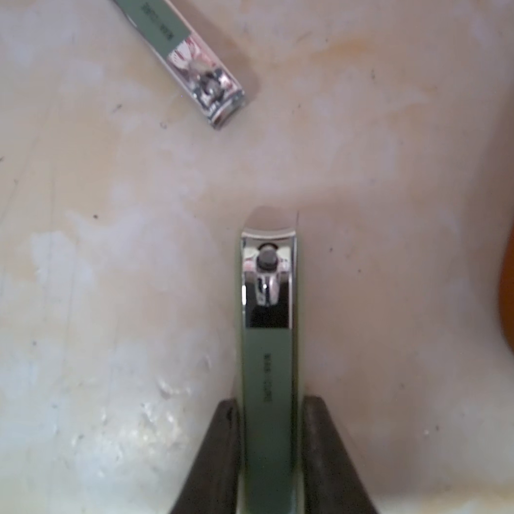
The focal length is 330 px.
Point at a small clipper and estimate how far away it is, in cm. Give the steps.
Position in the image: (207, 80)
Endpoints: (152, 49), (186, 22)
Span in pixels = √((186 - 152)² + (49 - 22)²) = 43 px
Real span ≈ 1.2 cm
Distance from the camera = focal length · real span / span in pixels = 330 · 1.2 / 43 = 9.2 cm
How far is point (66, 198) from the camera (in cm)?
10.2
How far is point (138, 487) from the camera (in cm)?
10.3
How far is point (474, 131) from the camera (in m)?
0.100
